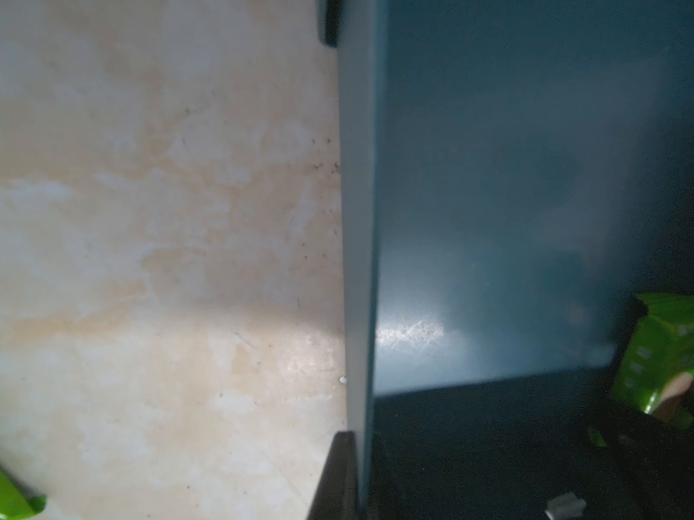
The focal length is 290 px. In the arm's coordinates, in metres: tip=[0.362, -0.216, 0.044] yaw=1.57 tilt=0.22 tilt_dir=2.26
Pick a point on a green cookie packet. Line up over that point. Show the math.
Green cookie packet: pixel (685, 334)
Spot straight below the gripper: (331, 368)
Error right in the image ~ 0.138 m
Error up in the image ~ 0.018 m
Image right, in the arm's axes = (cos(yaw), sin(yaw)) = (cos(1.57), sin(1.57)) = (0.001, 1.000)
Image up, in the arm's axes = (-sin(yaw), cos(yaw)) = (-1.000, 0.001)
Move = error right * image right + error up * image up = 0.138 * (0.001, 1.000) + 0.018 * (-1.000, 0.001) = (-0.018, 0.138) m
Goal = tip + move = (0.362, -0.216) + (-0.018, 0.138) = (0.344, -0.078) m
Length of the move = sqrt((-0.018)**2 + 0.138**2) = 0.139 m
Lined up to begin with (within 0.02 m)? 0.139 >= 0.02, so no
